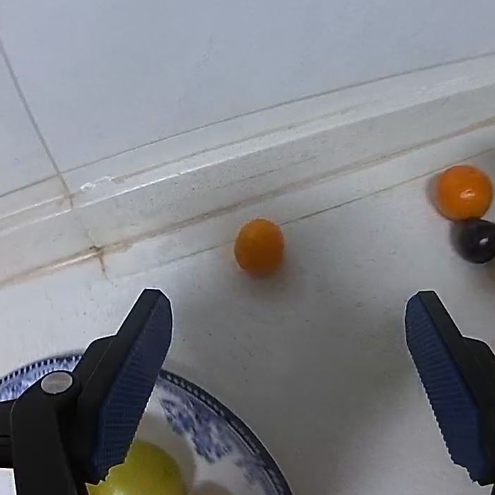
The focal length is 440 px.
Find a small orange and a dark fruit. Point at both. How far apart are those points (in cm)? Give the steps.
Small orange: pixel (259, 246), depth ~ 25.1 cm
Dark fruit: pixel (476, 240), depth ~ 24.6 cm
Gap in the image plane ~ 13.1 cm
Depth gap = 25.1 - 24.6 = 0.5 cm
Total distance = sqrt(gap in the image plane**2 + depth gap**2) = sqrt(13.1**2 + 0.5**2) = 13.1 cm
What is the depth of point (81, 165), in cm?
25.5
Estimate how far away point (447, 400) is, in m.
0.082
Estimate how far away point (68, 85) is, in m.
0.218
